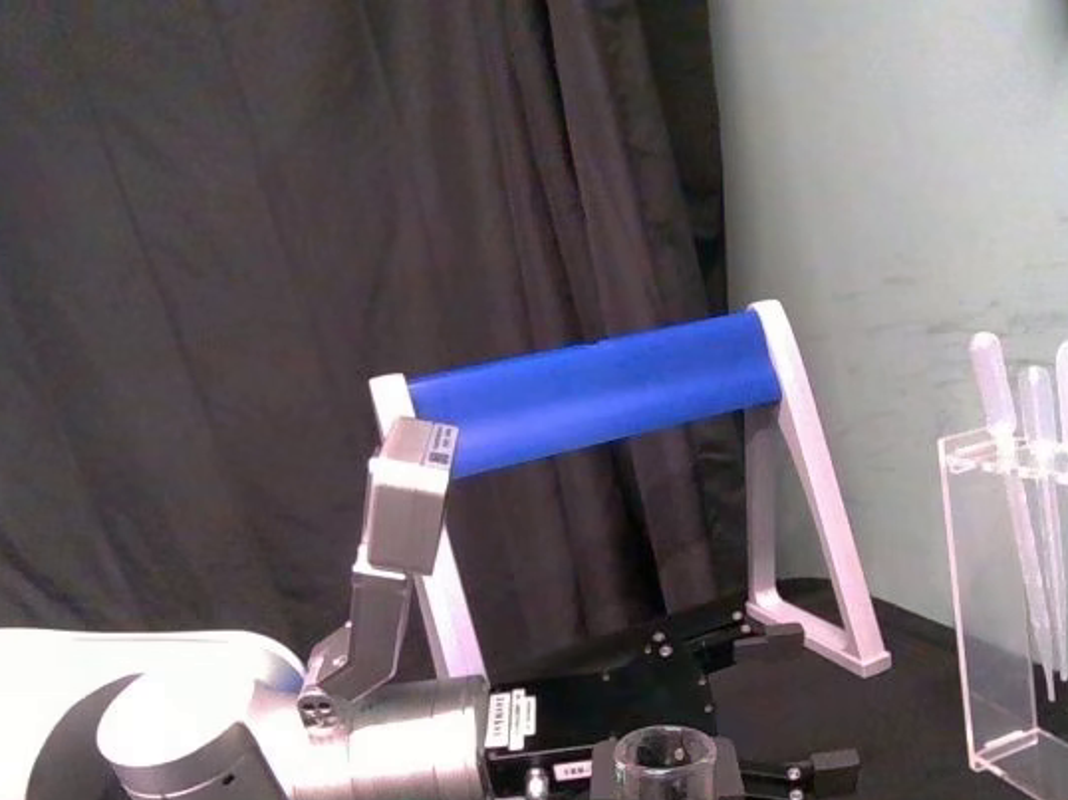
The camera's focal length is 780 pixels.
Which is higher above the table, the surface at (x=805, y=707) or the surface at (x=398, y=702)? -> The surface at (x=398, y=702)
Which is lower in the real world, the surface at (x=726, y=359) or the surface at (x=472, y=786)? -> The surface at (x=472, y=786)
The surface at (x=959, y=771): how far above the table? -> 0.0 cm
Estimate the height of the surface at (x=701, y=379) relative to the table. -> 23.2 cm
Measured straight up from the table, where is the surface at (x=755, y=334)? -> 25.3 cm
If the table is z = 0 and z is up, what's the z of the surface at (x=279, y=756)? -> 14.2 cm
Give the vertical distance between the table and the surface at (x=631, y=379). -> 24.3 cm
